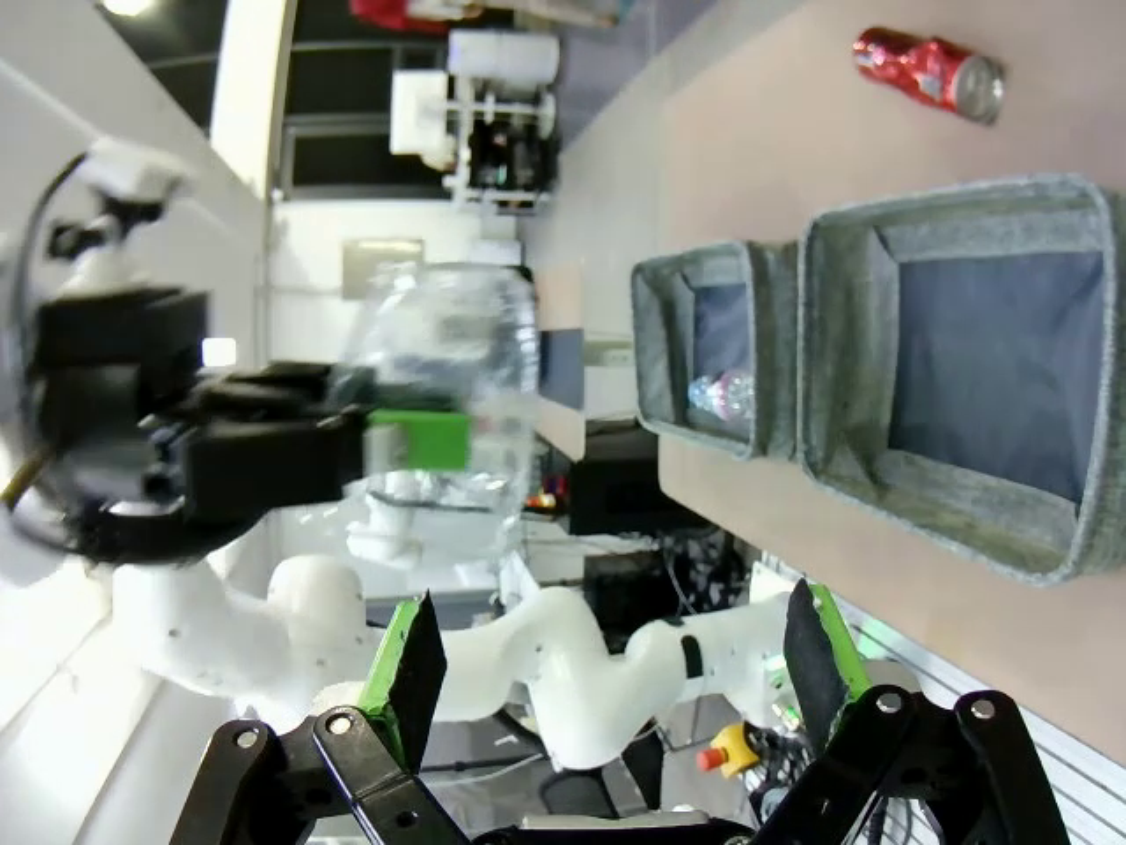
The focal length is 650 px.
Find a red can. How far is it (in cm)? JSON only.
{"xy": [936, 71], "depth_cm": 34.1}
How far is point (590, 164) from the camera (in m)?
3.712
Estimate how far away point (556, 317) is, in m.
2.016
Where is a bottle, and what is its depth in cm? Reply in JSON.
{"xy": [725, 395], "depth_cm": 67.6}
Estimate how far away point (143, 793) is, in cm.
212.4
